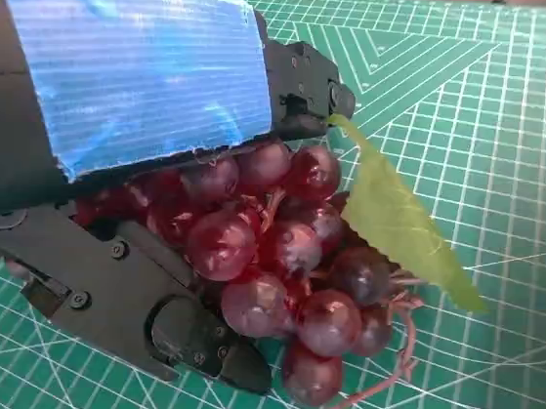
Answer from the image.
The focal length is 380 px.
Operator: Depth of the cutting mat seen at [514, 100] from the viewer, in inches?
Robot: 7.5 inches
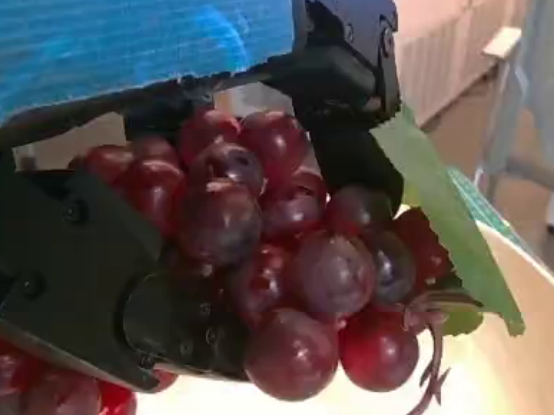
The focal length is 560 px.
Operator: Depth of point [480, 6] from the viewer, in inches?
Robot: 85.3 inches
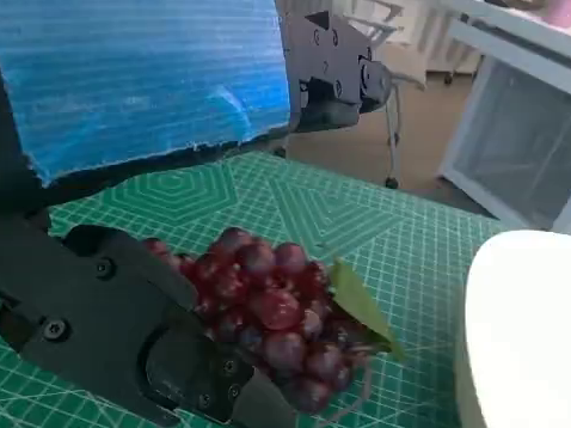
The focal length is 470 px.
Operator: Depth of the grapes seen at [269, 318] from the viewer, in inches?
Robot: 8.3 inches
